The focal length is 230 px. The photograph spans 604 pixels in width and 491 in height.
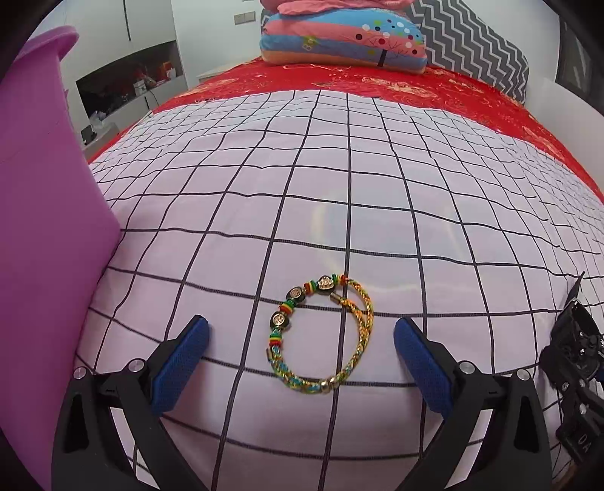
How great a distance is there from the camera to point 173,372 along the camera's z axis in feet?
0.226

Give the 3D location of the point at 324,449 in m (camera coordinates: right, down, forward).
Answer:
(0.010, 0.087, 0.075)

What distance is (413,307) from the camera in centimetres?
11.4

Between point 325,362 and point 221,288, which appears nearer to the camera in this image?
point 325,362

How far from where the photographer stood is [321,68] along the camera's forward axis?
590 millimetres

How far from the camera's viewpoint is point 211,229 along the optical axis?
0.487 feet

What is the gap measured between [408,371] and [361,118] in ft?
0.945

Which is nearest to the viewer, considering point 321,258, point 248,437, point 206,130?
point 248,437

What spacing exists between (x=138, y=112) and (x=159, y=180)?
169.9 cm

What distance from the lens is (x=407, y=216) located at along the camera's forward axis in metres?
0.154

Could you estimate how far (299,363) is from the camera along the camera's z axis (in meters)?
0.100

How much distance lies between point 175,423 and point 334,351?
0.293 ft

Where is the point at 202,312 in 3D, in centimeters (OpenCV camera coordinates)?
(-5.4, 3.3, 11.4)

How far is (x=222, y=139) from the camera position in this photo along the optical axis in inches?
9.24

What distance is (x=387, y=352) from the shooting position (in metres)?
0.101

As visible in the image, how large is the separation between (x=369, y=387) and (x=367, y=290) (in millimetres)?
52

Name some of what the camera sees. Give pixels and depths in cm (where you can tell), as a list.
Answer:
- red bedspread (415,87): 46.9 cm
- purple plastic tub (41,226)
- zigzag pillow (471,45)
- pink checked sheet (339,188): 17.2 cm

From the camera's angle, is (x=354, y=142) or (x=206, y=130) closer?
(x=354, y=142)
